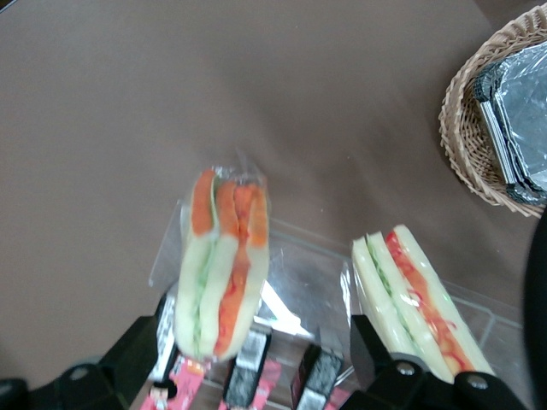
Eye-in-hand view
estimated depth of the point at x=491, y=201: 40 centimeters
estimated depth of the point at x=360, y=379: 12 centimeters
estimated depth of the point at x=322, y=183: 42 centimeters
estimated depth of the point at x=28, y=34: 40 centimeters
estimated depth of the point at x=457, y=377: 9 centimeters
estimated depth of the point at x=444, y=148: 42 centimeters
